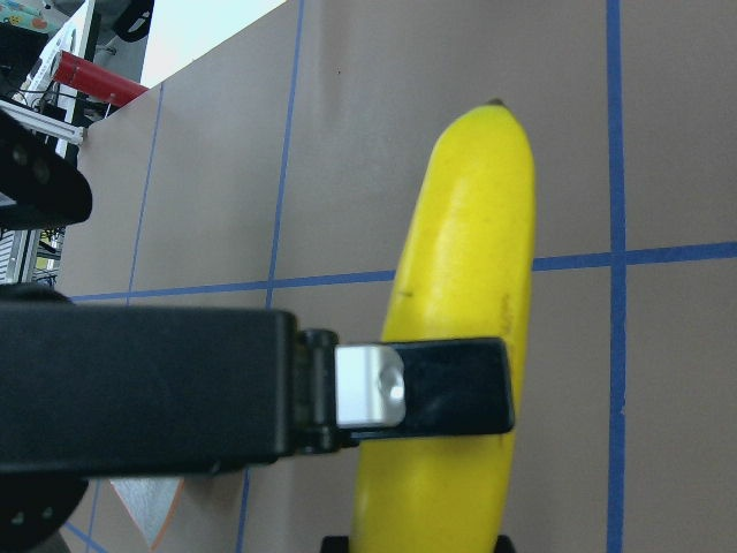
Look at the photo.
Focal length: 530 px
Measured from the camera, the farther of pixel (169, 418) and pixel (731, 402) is pixel (731, 402).
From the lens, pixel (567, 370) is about 0.381 m away.
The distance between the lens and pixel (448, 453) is 0.127 m.
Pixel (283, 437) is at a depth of 0.087 m.
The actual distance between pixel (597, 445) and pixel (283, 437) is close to 0.331 m.
